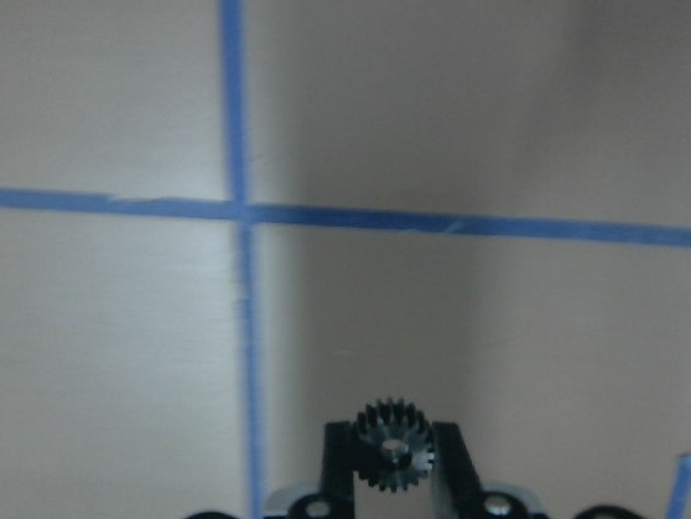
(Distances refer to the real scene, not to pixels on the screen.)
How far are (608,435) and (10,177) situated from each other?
335mm

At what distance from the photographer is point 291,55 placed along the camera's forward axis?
25.6 cm

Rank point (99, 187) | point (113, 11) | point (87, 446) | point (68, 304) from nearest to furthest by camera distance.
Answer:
point (113, 11)
point (99, 187)
point (68, 304)
point (87, 446)

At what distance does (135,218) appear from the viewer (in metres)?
0.283

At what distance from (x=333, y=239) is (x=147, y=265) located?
0.095 metres

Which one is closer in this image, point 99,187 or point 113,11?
point 113,11

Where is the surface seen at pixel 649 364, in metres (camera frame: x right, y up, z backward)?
(0.157, -0.054, -0.297)

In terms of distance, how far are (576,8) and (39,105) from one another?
247 mm

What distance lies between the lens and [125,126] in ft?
0.883

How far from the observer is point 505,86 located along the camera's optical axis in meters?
0.257

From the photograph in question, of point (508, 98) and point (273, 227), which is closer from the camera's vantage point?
point (508, 98)

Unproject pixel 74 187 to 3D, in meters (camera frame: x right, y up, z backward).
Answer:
(-0.132, 0.035, -0.279)

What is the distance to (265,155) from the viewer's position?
27.1cm

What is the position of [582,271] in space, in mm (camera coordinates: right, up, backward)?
(117, -6, -283)

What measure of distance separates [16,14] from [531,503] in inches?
11.05

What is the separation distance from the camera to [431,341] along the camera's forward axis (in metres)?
0.298

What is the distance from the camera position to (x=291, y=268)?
0.288 metres

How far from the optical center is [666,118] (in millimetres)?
258

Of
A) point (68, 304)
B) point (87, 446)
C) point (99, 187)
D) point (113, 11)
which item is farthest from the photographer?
point (87, 446)

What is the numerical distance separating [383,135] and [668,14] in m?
0.132

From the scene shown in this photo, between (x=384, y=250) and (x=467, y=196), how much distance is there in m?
0.048

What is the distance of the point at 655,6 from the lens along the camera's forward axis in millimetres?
244
